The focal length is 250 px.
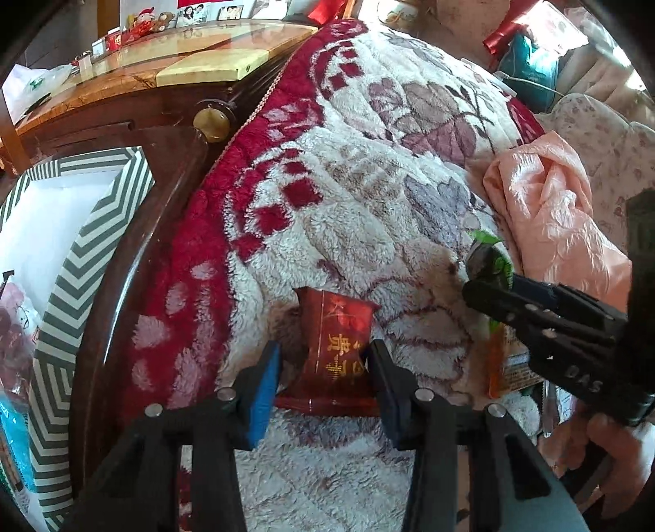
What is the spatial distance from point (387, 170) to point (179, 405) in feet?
0.81

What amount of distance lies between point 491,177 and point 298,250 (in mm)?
316

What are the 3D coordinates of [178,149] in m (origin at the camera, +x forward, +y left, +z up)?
(0.175, 0.131, 0.120)

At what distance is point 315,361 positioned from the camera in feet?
0.34

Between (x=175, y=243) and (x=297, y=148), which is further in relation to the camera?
(x=297, y=148)

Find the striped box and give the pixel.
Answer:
(61, 286)

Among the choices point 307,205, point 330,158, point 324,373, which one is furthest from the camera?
point 330,158

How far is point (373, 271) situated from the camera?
6.47 inches

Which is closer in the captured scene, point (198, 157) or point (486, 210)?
point (198, 157)

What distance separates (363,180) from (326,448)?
200mm

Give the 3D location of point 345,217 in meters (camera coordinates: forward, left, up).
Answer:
(0.179, -0.016, 0.047)

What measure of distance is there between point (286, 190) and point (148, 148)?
0.488 feet

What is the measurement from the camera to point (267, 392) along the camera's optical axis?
8.9cm

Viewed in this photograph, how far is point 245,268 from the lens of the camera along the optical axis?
151 millimetres

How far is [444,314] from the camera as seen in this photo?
16.3 centimetres

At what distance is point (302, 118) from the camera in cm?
25.3

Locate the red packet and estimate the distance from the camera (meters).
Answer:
(337,347), 0.109 meters

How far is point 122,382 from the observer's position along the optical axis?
0.11 meters

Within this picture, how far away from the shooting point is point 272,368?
10.0 centimetres
